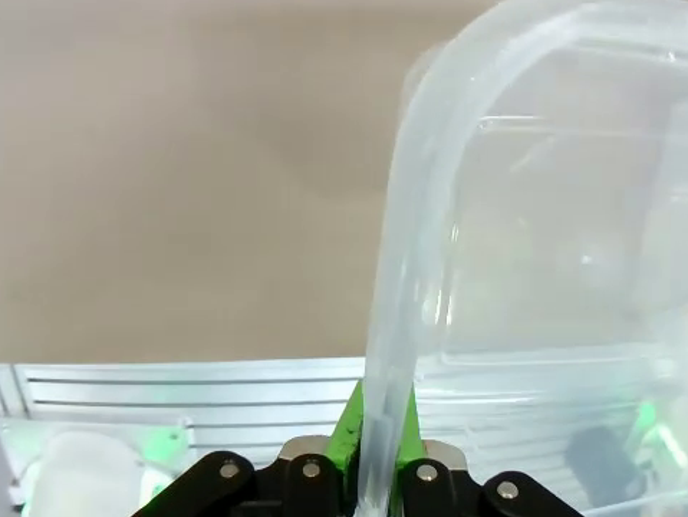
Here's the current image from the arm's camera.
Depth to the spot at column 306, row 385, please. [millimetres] 536 mm
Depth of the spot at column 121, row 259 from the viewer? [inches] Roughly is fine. 12 in
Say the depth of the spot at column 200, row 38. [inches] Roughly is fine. 10 in
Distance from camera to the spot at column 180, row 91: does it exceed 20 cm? Yes
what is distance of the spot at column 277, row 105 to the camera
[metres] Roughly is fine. 0.27 m
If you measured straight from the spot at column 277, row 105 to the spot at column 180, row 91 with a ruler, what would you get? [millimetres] 54 mm
